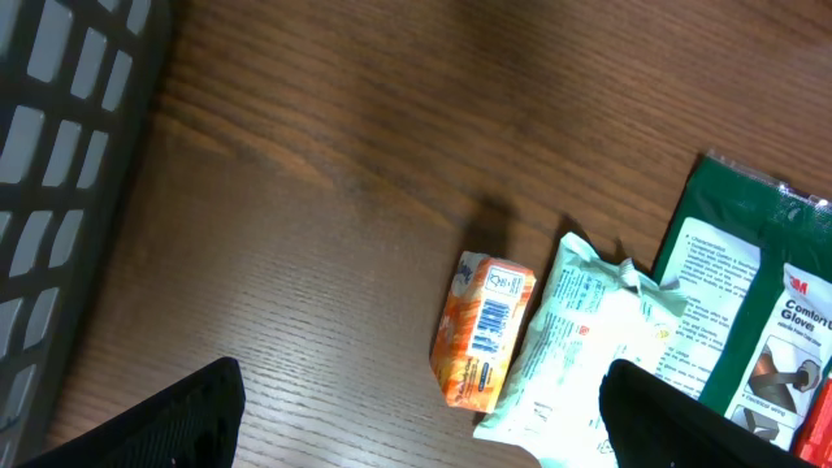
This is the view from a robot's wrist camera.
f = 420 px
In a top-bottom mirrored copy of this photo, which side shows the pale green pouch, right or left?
Right.
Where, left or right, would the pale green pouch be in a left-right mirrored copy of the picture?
Left.
